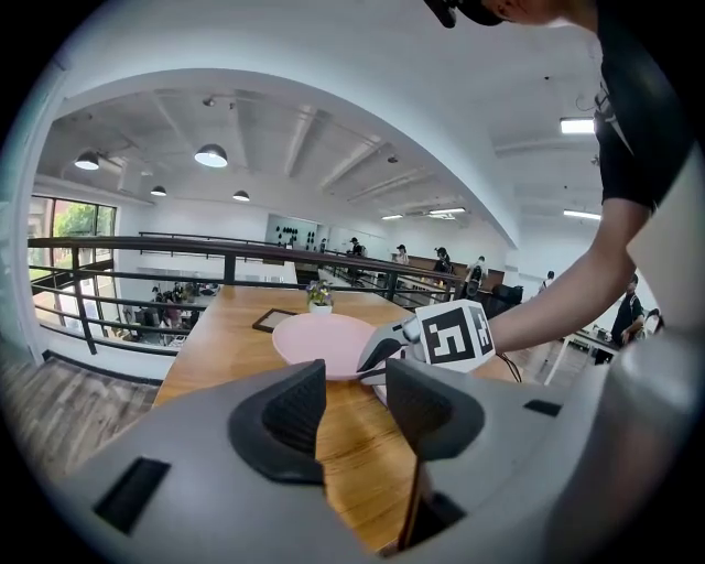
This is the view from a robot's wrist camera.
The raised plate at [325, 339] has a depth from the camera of 0.39 m.
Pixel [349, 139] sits 3.03 m from the camera.
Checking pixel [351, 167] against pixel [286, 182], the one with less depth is pixel [351, 167].
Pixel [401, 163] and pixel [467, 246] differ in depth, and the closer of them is pixel [401, 163].
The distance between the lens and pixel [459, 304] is 0.15 m.
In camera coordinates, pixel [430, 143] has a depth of 1.23 m.
